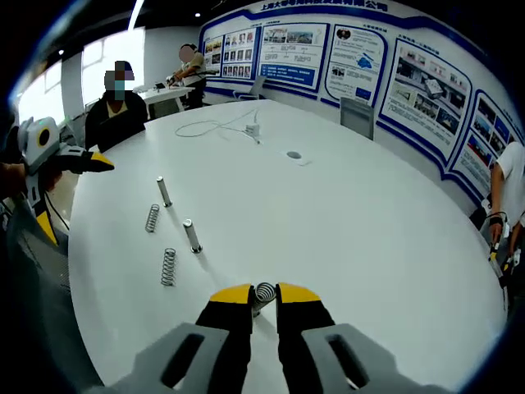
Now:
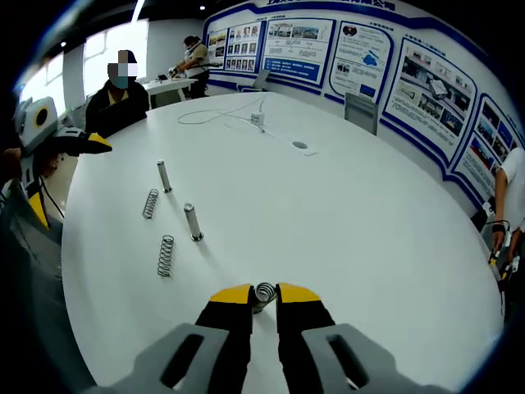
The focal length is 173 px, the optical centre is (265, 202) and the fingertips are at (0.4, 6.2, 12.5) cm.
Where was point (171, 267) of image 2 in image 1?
[174, 277]
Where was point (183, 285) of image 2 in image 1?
[185, 293]
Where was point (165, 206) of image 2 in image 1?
[166, 220]
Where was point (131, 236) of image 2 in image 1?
[135, 249]
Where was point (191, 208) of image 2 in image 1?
[190, 224]
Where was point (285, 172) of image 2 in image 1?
[279, 184]
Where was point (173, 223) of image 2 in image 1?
[174, 236]
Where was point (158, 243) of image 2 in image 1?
[161, 255]
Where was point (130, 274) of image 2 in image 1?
[135, 284]
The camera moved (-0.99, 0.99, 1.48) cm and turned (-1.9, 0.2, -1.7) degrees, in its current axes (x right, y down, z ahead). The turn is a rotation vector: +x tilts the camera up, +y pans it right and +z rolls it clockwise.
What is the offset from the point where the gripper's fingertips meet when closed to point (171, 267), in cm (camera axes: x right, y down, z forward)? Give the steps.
Match in image 1: (174, 277)
Lens distortion: too large to triangulate
Estimated depth: about 17.4 cm
Right of the camera: about -11.2 cm
Down from the camera: about 7.7 cm
Offset = (right, down, depth) - fingertips = (-11.2, 7.7, 17.4) - (0.4, 6.2, 12.5) = (-11.6, 1.5, 4.9) cm
Between the fingers? no
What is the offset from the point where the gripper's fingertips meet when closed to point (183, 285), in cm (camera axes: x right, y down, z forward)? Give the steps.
Match in image 1: (185, 293)
Lens distortion: too large to triangulate
Estimated depth: about 16.2 cm
Right of the camera: about -9.2 cm
Down from the camera: about 9.2 cm
Offset = (right, down, depth) - fingertips = (-9.2, 9.2, 16.2) - (0.4, 6.2, 12.5) = (-9.6, 3.0, 3.7) cm
Between the fingers? no
